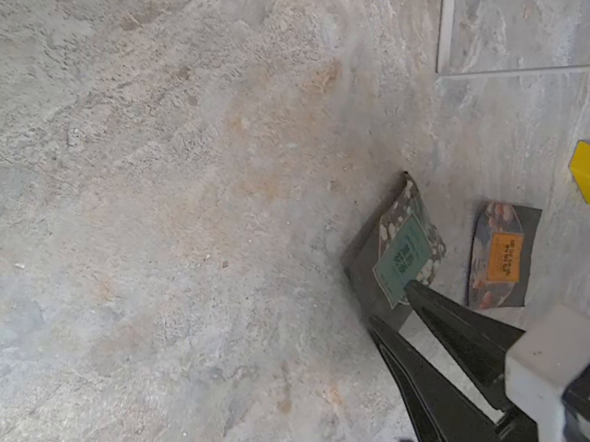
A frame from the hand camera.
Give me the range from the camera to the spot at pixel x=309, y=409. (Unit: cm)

~33.9 cm

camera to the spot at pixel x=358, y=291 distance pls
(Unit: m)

~0.348 m

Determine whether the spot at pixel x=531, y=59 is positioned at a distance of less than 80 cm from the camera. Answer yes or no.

Yes

